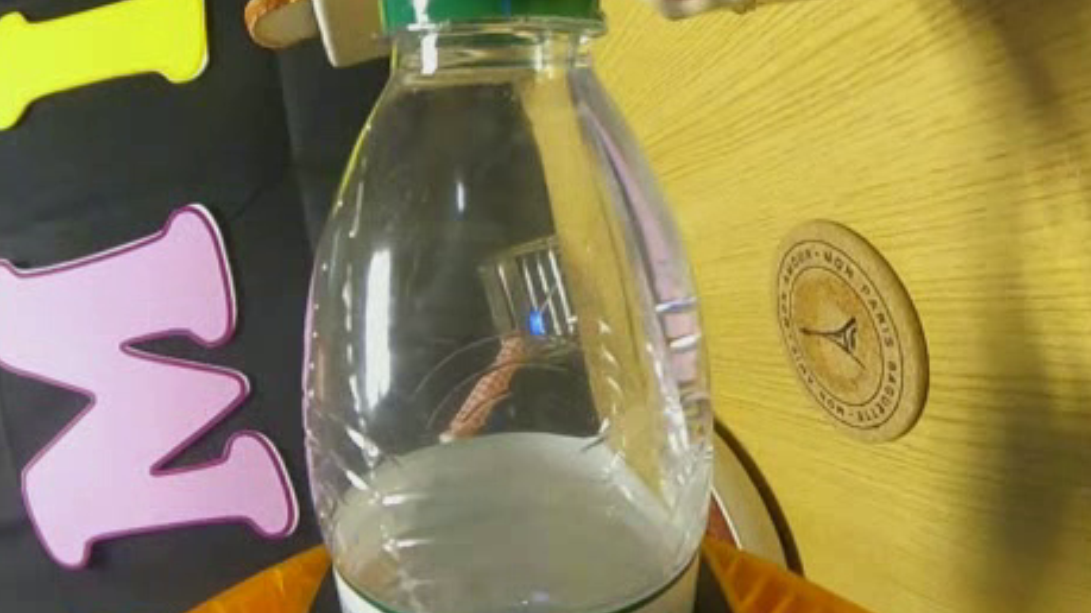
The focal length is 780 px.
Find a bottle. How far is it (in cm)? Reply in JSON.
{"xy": [505, 412], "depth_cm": 10.0}
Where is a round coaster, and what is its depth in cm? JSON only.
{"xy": [844, 305], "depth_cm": 29.1}
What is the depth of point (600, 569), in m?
0.10
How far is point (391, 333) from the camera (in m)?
0.10
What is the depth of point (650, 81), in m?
0.43
